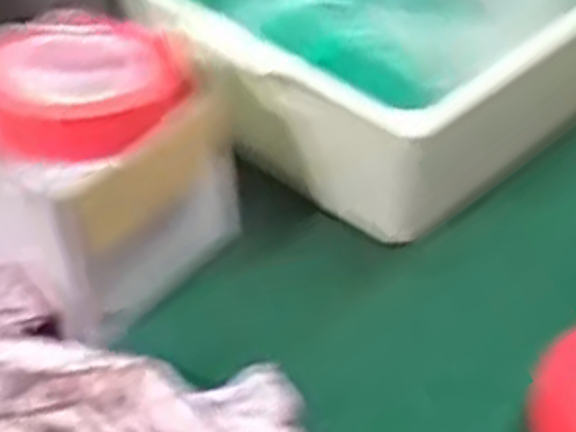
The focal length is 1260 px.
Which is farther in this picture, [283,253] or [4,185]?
[283,253]

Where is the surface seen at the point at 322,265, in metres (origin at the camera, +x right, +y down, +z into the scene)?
(0.021, 0.031, 0.774)

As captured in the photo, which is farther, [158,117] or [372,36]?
[372,36]

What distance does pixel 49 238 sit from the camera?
679 millimetres

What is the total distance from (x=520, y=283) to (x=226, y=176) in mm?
189

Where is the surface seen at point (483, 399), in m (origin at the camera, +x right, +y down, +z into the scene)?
(0.111, 0.104, 0.706)

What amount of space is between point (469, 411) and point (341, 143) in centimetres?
18.4

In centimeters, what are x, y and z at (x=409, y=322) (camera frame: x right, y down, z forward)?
(7.2, 6.3, 74.1)

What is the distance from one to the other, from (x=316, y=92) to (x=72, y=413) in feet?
0.75

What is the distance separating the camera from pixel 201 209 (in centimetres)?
76.8

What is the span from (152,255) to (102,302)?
0.157 ft

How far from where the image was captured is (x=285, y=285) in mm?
755

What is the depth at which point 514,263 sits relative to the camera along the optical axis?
75.2 centimetres

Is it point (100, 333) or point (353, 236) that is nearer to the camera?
point (100, 333)

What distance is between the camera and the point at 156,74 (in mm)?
729

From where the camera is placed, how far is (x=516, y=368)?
0.71 metres

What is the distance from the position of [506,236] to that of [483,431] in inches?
5.13

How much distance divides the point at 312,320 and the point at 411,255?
0.08 meters

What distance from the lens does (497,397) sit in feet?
2.31

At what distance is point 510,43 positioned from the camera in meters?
0.80

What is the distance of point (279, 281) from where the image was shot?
29.79 inches
